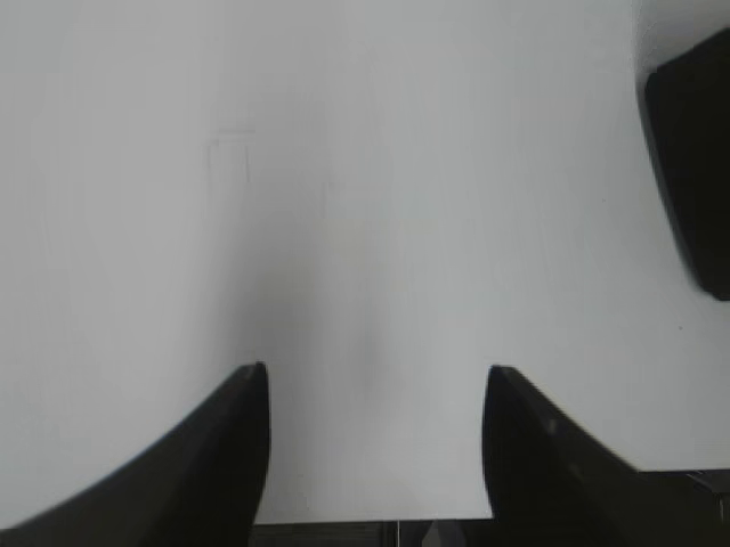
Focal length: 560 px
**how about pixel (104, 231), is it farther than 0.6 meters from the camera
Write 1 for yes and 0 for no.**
0

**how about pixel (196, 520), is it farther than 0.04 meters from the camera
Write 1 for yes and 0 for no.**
1

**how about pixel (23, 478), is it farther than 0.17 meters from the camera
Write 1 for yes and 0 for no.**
1

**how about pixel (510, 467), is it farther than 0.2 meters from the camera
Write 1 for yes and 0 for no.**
0

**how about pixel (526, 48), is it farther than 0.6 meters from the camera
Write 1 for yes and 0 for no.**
0

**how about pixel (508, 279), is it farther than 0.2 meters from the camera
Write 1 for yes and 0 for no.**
1

